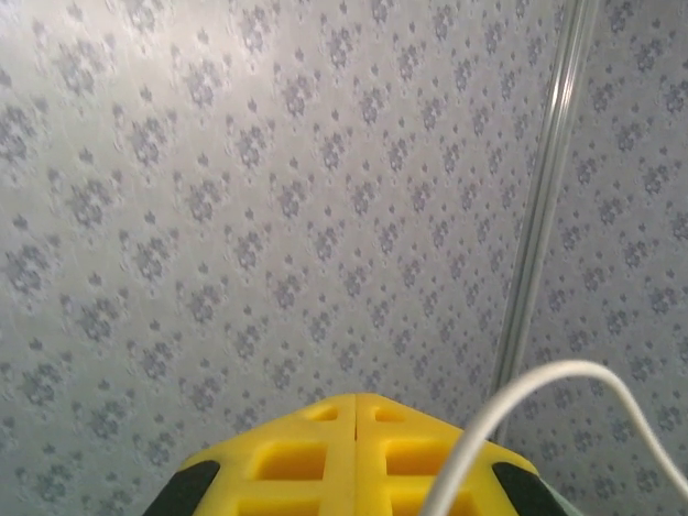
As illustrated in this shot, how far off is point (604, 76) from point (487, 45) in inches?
9.51

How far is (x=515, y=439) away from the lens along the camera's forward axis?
3.206 feet

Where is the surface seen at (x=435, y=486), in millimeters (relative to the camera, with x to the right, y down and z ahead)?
(12, 31, 58)

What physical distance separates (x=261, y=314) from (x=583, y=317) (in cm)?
62.2

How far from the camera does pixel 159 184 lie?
47.2 cm

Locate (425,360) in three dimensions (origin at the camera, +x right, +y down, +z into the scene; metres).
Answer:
(0.155, 0.194, 0.819)

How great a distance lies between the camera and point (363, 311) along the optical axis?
2.280 ft

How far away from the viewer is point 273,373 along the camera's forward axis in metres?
0.628

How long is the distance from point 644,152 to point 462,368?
0.516 metres

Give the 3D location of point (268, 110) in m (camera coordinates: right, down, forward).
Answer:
(-0.091, -0.177, 0.518)

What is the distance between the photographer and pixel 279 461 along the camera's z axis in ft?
0.237

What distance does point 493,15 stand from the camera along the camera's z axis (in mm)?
677

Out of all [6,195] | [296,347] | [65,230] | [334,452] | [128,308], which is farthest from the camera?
[296,347]

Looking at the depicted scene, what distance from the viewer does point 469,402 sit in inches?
37.30

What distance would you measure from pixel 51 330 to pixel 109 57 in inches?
11.17

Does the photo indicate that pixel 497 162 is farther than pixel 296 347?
Yes

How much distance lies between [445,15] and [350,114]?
0.715 feet

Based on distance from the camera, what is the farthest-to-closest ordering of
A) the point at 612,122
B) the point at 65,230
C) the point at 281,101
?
the point at 612,122 → the point at 281,101 → the point at 65,230

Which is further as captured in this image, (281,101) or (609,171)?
(609,171)

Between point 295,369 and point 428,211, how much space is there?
33.0 cm

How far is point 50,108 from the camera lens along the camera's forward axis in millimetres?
401

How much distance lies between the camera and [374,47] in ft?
1.886
